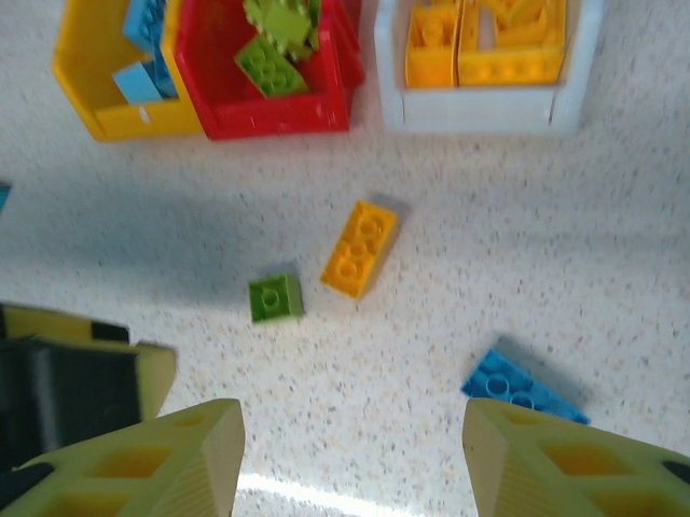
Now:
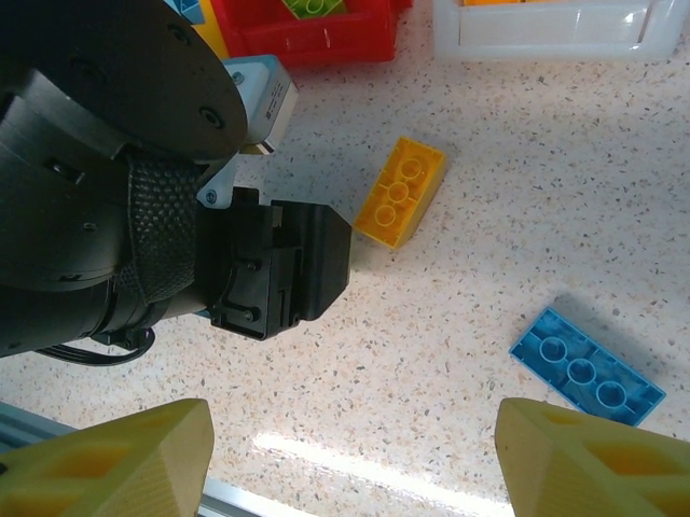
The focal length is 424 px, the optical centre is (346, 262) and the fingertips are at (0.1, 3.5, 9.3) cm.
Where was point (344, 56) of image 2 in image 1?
[306, 128]
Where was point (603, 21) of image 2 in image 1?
[521, 103]
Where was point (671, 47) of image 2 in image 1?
[576, 124]
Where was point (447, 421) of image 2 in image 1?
[412, 455]
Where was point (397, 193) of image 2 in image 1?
[357, 250]
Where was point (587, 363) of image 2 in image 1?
[526, 396]
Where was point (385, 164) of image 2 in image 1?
[346, 222]
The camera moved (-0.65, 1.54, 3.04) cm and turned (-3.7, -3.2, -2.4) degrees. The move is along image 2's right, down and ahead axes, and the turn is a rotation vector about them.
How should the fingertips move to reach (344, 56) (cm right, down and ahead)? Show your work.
In image 1: (306, 128)
Lens distortion: small
Corrected for the turn = (306, 128) rotated by (3.7, 3.2, 2.4) degrees = (335, 97)
Disparity in y = 97 - 56 = 41 px
Pixels from centre = 97 - 262 = -165 px
Depth = (focal length · move down - pixels from centre · move ahead) / disparity = (424 · 1.54 - (-165) · 3.04) / 41 = (652.96 - (-501.6)) / 41 = 1154.56 / 41 = 28.2 cm
Right of the camera ≈ -0.1 cm
Down from the camera ≈ -13.9 cm
Offset = (right, down, depth) - fingertips = (-0.1, -13.9, 28.2) - (0.1, 3.5, 9.3) = (-0.2, -17.4, 18.9) cm
Between the fingers? no
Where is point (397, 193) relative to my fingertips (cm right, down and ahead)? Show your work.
In image 1: (357, 250)
Lens distortion: small
Corrected for the turn = (357, 250) rotated by (3.7, 3.2, 2.4) degrees = (382, 223)
Disparity in y = 223 - 193 = 30 px
Pixels from centre = 223 - 262 = -39 px
Depth = (focal length · move down - pixels from centre · move ahead) / disparity = (424 · 1.54 - (-39) · 3.04) / 30 = (652.96 - (-118.56)) / 30 = 771.52 / 30 = 25.7 cm
Right of the camera = (x - centre x) · depth / focal length = (397 - 346) · 25.7 / 424 = 3.1 cm
Down from the camera = (y - centre y) · depth / focal length = (193 - 262) · 25.7 / 424 = -4.2 cm
Offset = (right, down, depth) - fingertips = (3.1, -4.2, 25.7) - (0.1, 3.5, 9.3) = (3.0, -7.7, 16.4) cm
Between the fingers? no
